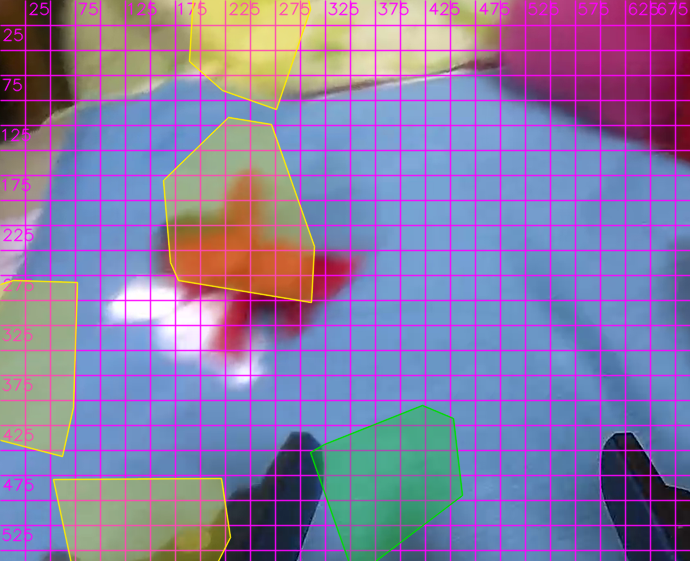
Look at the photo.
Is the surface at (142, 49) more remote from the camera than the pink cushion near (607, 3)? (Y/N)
Y
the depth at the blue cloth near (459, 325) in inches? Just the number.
13
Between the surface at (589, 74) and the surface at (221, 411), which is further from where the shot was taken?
surface at (589, 74)
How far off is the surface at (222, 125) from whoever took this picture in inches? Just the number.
26
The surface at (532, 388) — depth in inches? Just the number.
11
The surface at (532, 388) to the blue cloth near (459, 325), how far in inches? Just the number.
3
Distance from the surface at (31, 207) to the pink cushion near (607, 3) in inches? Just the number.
31
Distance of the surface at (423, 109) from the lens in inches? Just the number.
25
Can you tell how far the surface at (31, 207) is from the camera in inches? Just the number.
25
